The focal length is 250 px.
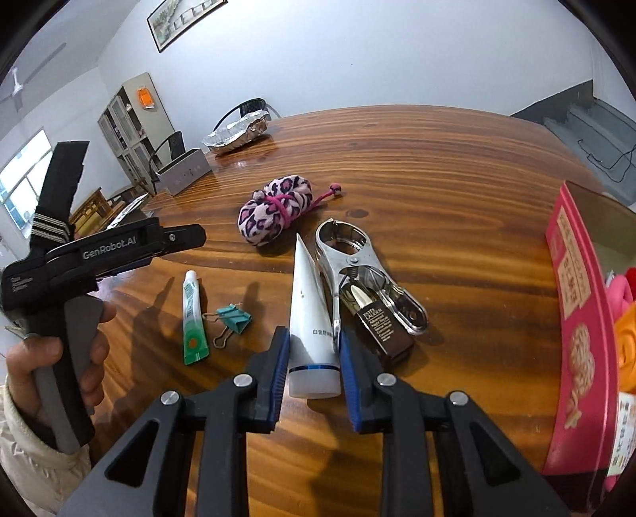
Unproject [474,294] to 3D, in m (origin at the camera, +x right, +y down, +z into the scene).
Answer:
(0.113, 0.016, 0.143)

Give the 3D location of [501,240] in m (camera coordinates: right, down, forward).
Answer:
(0.164, -0.027, 0.164)

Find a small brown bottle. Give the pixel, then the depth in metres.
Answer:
(378, 322), 0.130 metres

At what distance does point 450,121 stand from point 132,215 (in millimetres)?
672

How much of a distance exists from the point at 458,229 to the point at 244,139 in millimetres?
520

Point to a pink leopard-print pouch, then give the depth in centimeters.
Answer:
(274, 209), 21.2 centimeters

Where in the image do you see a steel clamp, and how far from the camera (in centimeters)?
(357,259), 16.1 centimeters

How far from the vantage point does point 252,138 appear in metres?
0.52

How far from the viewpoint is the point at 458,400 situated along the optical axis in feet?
0.21

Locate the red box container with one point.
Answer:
(580, 318)

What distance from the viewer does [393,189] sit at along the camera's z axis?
9.64 inches

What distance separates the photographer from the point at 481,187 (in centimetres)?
21.4

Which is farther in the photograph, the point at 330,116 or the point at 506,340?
the point at 330,116

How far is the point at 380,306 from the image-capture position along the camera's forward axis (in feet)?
0.45

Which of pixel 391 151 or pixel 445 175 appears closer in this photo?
pixel 445 175

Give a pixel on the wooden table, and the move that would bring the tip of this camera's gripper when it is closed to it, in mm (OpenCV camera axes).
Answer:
[437, 167], offset (156, -167, 129)

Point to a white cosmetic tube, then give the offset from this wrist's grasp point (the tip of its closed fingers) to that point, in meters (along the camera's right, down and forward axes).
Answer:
(308,302), offset (-0.003, -0.020, -0.001)

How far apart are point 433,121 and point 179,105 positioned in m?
3.00

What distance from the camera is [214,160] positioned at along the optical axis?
0.53 metres

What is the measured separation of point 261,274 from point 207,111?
274.5cm

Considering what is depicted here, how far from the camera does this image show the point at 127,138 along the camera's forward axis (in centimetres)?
235.4

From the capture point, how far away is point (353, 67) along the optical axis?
1258 mm

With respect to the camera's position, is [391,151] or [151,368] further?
[391,151]
